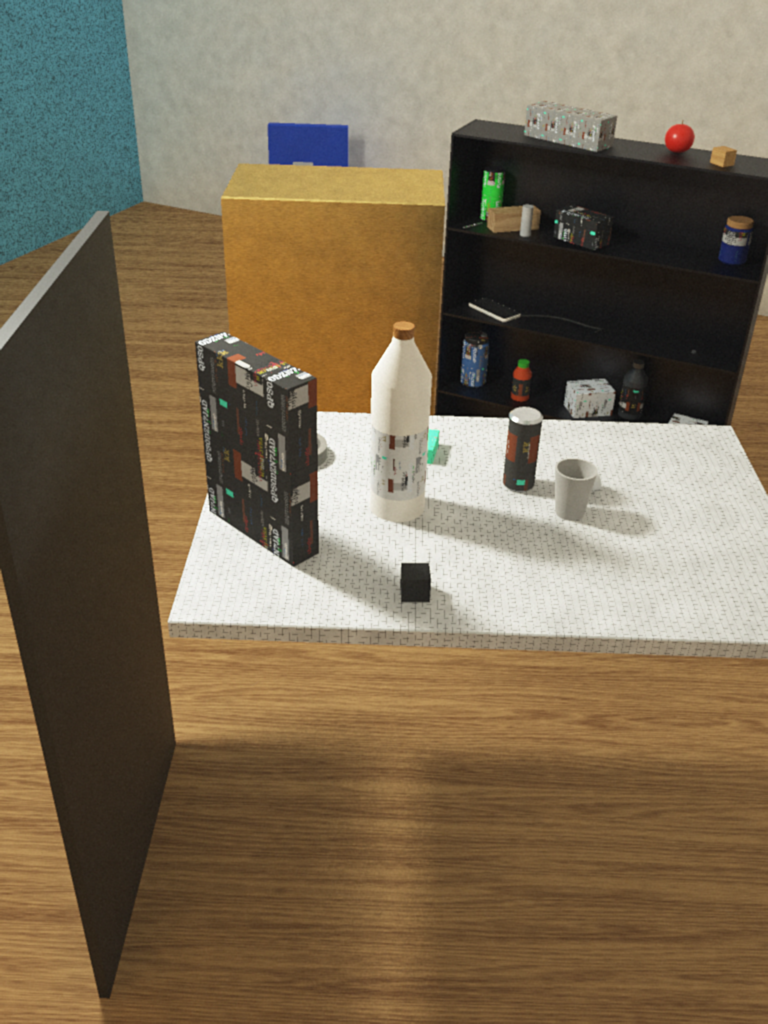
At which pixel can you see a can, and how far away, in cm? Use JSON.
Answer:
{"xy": [522, 449], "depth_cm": 163.9}

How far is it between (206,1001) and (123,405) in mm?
1104

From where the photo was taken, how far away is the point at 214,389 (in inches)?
57.84

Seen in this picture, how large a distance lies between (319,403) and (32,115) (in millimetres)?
2608

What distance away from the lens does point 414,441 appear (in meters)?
1.53

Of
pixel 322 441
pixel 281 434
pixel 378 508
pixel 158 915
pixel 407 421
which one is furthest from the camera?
pixel 158 915

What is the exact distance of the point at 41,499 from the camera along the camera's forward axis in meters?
1.43

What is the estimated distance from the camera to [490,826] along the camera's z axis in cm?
224.1

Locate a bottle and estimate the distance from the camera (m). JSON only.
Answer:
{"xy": [399, 429], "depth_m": 1.516}

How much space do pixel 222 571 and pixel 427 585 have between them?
11.90 inches

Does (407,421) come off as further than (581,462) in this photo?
No

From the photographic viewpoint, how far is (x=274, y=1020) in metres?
1.87

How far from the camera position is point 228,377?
4.695 feet

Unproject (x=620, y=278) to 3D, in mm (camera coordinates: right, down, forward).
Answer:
(621, -613, 2698)

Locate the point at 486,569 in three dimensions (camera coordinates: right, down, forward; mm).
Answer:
(151, 85, 1512)

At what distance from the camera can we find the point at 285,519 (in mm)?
1468

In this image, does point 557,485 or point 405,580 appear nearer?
point 405,580

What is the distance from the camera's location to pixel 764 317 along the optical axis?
462.2cm

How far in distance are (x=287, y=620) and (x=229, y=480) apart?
0.26 metres
